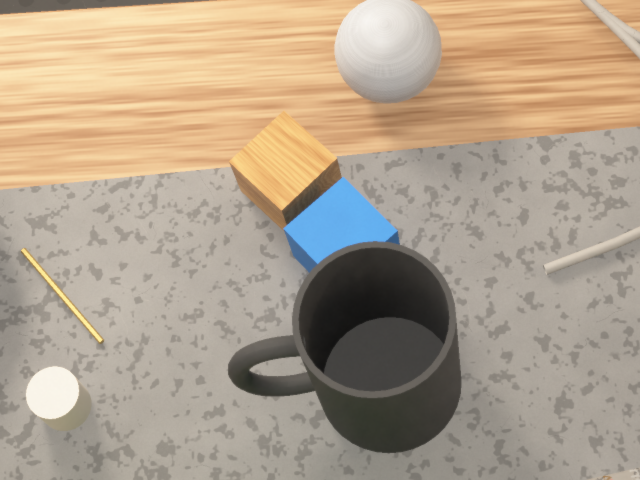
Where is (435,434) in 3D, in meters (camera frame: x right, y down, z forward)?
(0.057, 0.096, 0.758)

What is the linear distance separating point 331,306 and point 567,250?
13.6 centimetres

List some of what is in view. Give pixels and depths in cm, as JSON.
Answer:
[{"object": "mug", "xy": [369, 345], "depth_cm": 77.8}]

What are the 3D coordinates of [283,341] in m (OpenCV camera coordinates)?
(-0.016, 0.046, 0.691)

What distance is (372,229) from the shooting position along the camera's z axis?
2.497 ft

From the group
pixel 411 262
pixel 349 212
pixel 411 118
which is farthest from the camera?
pixel 411 118

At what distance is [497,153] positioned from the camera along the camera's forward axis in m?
0.812

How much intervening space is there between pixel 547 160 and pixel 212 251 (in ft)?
0.600

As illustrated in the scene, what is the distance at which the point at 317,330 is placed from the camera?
0.734 metres

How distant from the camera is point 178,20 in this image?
0.864m

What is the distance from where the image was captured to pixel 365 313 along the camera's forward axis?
0.771 m

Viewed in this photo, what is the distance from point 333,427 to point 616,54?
25.4cm

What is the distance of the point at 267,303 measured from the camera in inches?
31.36

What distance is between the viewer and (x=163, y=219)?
82.0cm

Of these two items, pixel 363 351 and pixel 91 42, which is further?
pixel 91 42

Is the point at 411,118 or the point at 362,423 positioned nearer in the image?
the point at 362,423

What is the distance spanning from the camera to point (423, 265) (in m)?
0.684

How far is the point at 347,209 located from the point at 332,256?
0.082 meters
